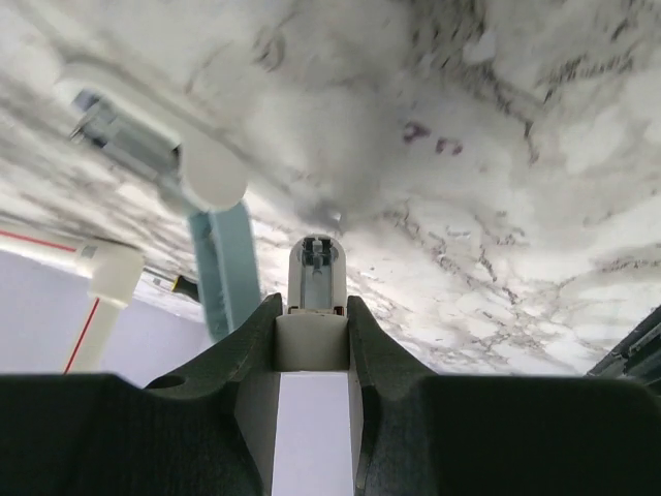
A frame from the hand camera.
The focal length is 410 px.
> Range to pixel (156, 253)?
The estimated depth of pixel (156, 253) from the camera is 34.6 centimeters.
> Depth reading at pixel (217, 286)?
The distance between the camera and pixel (217, 286) comes out to 15.5 centimeters.
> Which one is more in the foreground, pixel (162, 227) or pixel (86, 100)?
When pixel (162, 227) and pixel (86, 100) are compared by distance to the camera, the closer is pixel (86, 100).
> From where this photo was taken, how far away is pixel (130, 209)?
Pixel (130, 209) appears at a camera distance of 24.8 centimeters.
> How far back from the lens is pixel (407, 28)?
The camera sees pixel (407, 28) at a depth of 8.7 centimeters.
